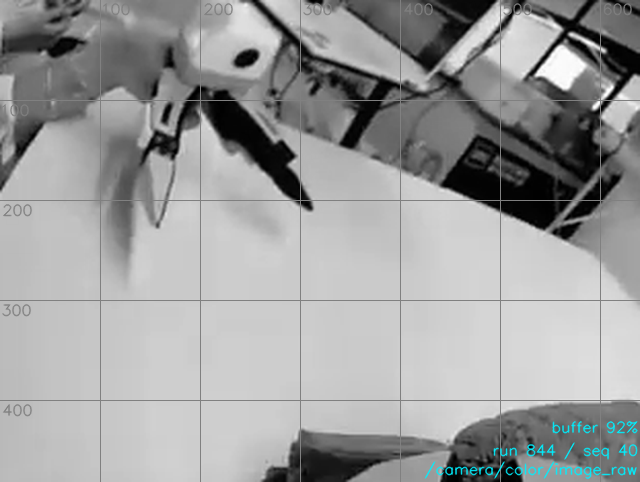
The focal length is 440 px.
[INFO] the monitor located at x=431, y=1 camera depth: 71.0 centimetres
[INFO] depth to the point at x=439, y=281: 49.1 centimetres
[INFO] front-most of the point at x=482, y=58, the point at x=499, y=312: The point at x=499, y=312
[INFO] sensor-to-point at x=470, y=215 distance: 72.1 centimetres
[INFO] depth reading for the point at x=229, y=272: 34.4 centimetres
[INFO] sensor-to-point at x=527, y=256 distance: 70.8 centimetres
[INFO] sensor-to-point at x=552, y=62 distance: 389.2 centimetres
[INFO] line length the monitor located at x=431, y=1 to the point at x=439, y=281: 54.4 centimetres
